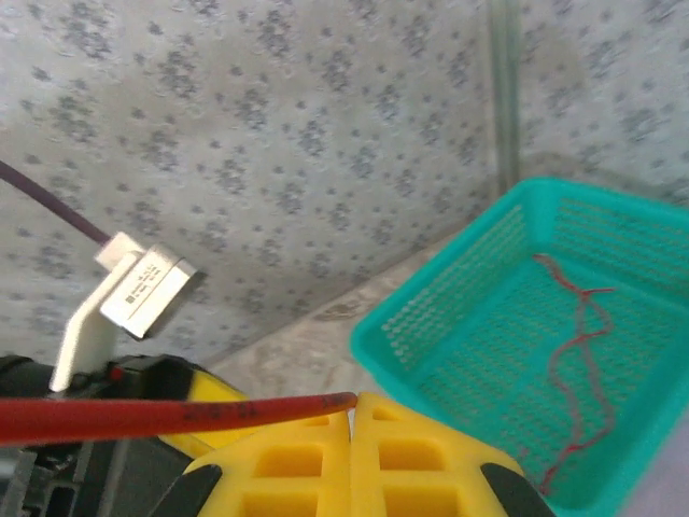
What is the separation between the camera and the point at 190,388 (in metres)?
0.254

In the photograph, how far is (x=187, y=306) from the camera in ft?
1.971

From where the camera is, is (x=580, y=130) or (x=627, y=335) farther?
(x=580, y=130)

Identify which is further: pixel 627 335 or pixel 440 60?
pixel 440 60

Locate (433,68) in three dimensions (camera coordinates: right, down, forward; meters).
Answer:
(0.118, -0.259, 0.568)

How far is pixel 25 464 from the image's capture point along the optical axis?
14.8 cm

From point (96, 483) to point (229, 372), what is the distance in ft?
1.553

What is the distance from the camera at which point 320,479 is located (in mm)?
60

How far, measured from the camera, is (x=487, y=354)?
49.4 centimetres

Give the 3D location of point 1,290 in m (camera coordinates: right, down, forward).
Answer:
(-0.401, 0.036, 0.485)

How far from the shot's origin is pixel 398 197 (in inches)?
25.88

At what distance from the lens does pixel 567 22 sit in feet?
1.609

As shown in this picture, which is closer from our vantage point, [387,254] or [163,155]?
[163,155]

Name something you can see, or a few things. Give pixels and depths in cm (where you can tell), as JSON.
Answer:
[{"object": "teal basket", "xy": [431, 324], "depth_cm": 50.5}, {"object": "red cable", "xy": [163, 418]}]

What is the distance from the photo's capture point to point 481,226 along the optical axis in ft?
1.682

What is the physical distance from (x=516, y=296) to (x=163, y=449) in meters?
0.493

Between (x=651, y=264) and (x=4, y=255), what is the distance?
72.3 centimetres

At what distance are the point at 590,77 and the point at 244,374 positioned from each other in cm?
58.0
